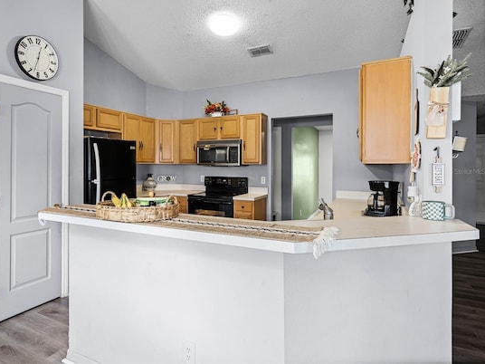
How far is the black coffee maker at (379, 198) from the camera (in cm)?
253.1
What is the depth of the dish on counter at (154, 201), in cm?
168.5
